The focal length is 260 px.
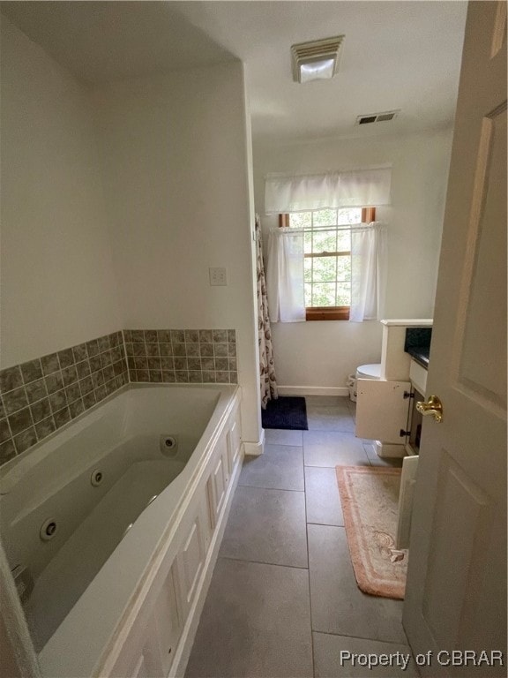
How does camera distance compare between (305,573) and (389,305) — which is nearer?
(305,573)

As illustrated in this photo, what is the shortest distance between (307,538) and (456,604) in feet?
2.55

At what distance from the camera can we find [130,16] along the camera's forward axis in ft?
3.64

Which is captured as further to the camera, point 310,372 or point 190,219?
point 310,372

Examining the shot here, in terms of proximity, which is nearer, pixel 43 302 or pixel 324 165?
pixel 43 302

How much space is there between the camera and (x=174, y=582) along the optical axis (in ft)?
2.74

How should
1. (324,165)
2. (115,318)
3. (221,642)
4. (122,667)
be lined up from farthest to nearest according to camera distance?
1. (324,165)
2. (115,318)
3. (221,642)
4. (122,667)

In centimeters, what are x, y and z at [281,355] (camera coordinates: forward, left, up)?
(282, -30, -18)

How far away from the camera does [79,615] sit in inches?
24.0

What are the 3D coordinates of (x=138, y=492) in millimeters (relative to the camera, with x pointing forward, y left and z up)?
(1453, 647, -854)

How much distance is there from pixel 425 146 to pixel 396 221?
60 centimetres

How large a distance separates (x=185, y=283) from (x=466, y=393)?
60.7 inches

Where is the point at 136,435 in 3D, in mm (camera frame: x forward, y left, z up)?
(1687, 763, -625)

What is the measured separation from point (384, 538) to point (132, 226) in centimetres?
228

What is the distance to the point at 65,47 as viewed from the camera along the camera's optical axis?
4.07ft

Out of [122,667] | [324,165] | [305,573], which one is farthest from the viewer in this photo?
[324,165]

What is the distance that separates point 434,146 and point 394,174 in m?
0.34

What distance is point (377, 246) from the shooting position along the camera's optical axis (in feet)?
7.78

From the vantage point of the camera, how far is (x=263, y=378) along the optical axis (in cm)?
251

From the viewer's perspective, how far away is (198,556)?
1.06 metres

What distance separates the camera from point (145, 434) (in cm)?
170

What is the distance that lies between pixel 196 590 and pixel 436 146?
3351 mm

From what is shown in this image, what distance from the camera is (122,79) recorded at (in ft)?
4.84
